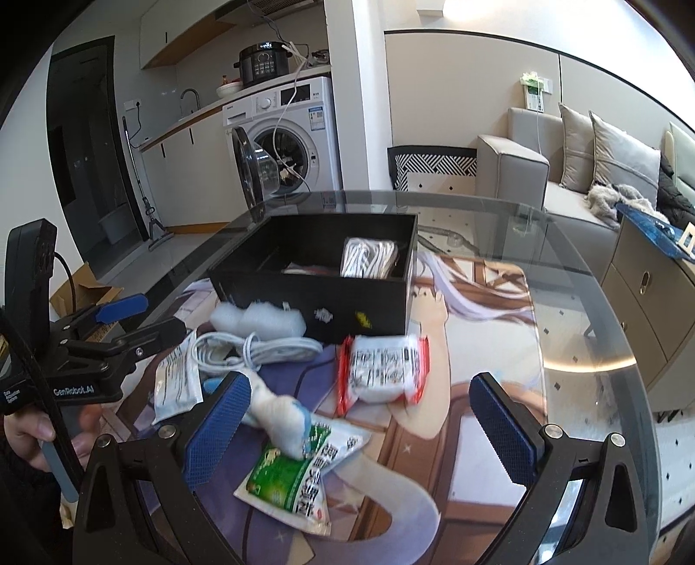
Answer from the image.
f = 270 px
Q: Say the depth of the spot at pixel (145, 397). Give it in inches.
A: About 7.5 in from the camera.
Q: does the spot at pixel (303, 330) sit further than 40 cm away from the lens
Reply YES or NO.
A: NO
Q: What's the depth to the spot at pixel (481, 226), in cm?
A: I'd estimate 43.6 cm.
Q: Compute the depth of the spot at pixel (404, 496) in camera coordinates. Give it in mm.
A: Roughly 129 mm from the viewpoint.
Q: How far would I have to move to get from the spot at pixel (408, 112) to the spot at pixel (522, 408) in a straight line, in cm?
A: 168.1 cm
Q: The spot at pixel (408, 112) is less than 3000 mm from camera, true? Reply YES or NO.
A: YES
